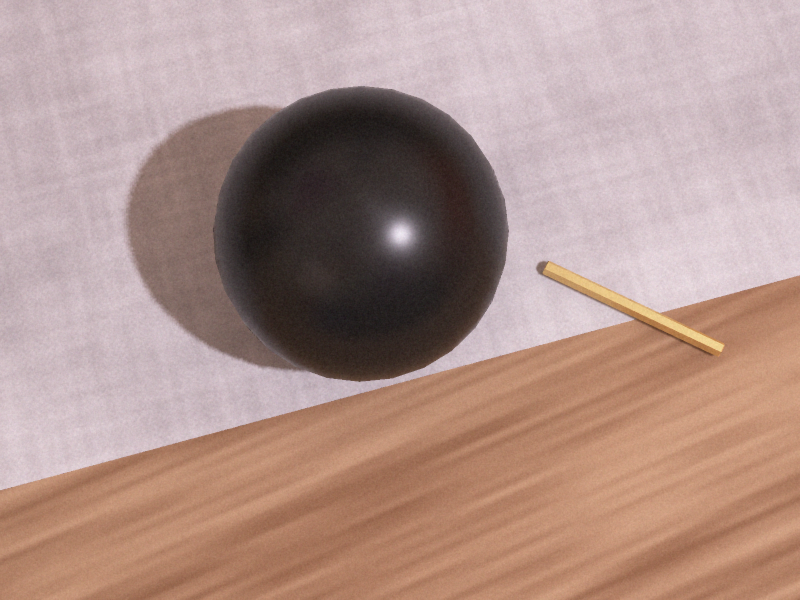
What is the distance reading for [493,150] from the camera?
0.314 metres

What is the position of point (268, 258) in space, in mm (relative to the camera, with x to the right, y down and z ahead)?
(-27, -9, 247)

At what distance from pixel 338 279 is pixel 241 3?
0.381 ft

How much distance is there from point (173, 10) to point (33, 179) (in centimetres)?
5.9

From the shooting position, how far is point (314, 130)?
24.9 centimetres

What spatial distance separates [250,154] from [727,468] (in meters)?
0.139

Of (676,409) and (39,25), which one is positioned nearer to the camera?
(676,409)

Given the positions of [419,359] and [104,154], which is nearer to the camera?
[419,359]

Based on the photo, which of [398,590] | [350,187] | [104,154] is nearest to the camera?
[350,187]

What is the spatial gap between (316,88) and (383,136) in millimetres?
78

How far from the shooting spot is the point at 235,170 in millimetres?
259

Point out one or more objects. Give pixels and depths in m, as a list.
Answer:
- ball (360, 233): 0.241 m

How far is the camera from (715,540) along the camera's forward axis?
29.0 cm

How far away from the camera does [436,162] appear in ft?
0.815

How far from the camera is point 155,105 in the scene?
0.318 metres

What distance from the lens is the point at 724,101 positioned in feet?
1.040

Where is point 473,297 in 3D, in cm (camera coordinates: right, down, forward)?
(1.6, -0.1, 25.7)

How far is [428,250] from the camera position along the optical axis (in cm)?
24.4
